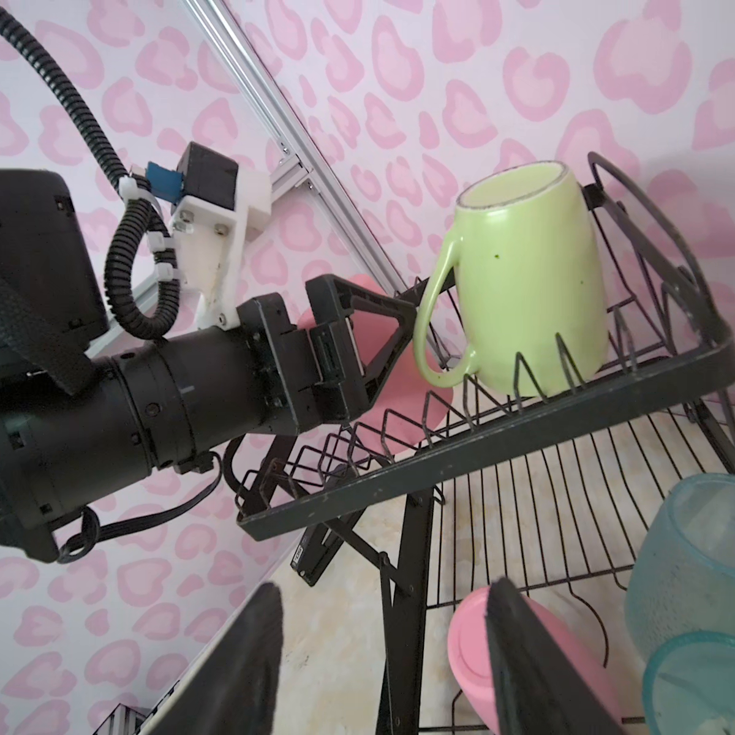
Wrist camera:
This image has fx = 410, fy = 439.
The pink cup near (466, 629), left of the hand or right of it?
Right

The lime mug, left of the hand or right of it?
Right

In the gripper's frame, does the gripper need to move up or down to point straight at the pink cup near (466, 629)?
Down

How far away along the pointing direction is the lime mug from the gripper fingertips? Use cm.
14.1 cm

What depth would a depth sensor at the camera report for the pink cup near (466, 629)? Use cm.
25.0 cm

